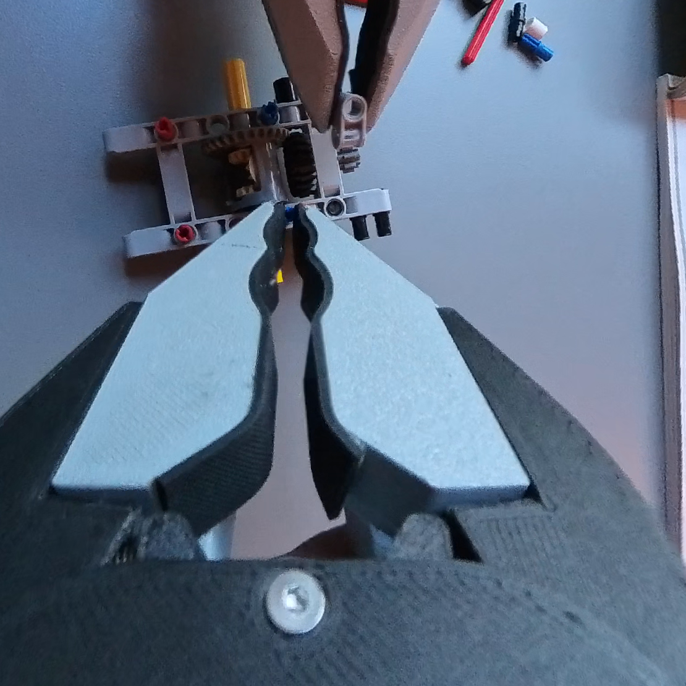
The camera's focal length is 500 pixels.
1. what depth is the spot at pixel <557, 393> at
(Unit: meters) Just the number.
0.231
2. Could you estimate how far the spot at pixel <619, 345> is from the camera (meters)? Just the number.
0.243
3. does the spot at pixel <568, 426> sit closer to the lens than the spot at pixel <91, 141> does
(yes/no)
yes
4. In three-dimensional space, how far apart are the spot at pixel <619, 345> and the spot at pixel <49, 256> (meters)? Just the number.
0.238
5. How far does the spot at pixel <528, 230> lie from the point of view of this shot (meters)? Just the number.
0.218
